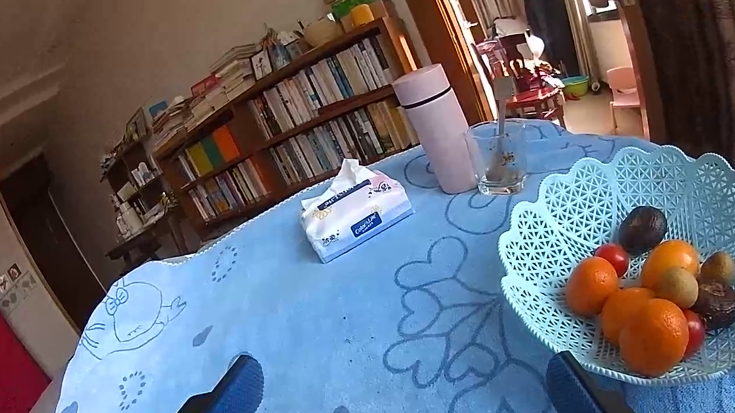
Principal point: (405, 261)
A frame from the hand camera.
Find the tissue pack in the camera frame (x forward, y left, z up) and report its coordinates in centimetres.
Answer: [41.0, 4.6, 6.3]
